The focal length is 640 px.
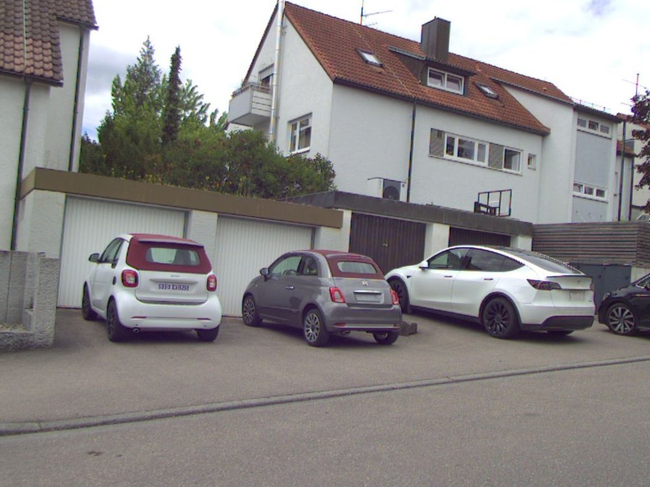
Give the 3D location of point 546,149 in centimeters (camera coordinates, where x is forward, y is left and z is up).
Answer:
(2688, -906, 370)

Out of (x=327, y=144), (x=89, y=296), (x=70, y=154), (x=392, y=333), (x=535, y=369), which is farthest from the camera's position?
(x=327, y=144)

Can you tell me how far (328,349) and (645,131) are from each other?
30.0 meters

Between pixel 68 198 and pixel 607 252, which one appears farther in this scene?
pixel 607 252

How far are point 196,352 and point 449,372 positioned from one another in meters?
3.46

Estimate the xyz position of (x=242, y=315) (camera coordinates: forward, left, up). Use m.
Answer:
(12.13, 1.61, -1.33)

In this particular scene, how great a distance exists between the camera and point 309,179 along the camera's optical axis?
20.0 meters

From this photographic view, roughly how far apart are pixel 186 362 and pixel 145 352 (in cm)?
79

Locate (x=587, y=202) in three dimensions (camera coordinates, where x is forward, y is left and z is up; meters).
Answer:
(26.86, -10.70, 1.60)

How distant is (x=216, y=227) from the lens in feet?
43.5

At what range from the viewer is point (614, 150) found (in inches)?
1169

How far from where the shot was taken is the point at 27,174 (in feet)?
36.9

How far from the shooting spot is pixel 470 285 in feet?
40.7

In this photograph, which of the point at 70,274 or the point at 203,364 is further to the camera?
the point at 70,274

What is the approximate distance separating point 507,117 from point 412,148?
15.1 ft

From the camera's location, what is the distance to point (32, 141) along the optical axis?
45.1ft

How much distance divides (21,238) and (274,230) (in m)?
5.14

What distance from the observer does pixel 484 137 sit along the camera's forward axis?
25.7m

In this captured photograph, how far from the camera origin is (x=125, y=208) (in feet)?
40.2

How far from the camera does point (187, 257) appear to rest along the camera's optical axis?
950cm

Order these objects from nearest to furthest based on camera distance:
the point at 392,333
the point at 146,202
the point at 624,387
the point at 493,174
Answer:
the point at 624,387 < the point at 392,333 < the point at 146,202 < the point at 493,174

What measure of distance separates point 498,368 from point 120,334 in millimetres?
5337

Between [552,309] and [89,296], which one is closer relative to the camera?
[89,296]
